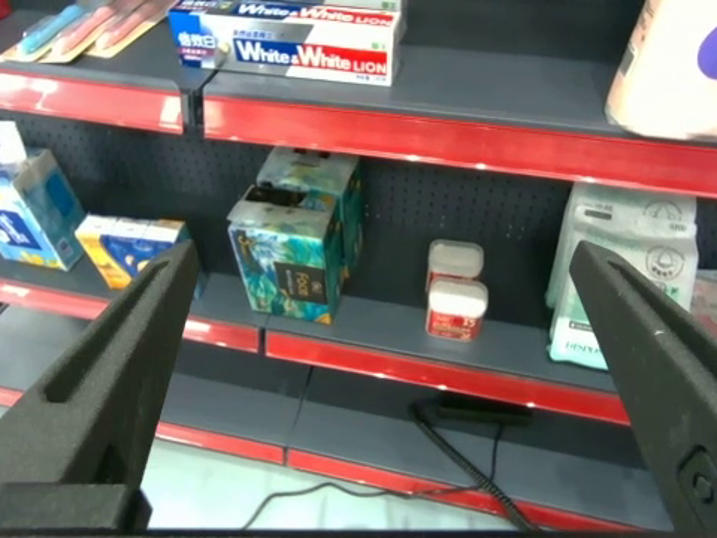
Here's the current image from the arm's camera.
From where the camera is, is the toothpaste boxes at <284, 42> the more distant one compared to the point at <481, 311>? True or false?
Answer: False
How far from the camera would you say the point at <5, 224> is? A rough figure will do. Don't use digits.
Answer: Seventy-four centimetres
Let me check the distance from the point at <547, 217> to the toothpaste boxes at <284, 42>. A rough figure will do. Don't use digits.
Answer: Fifty-four centimetres
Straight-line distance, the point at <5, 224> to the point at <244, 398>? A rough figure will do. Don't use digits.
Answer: Fifty-three centimetres
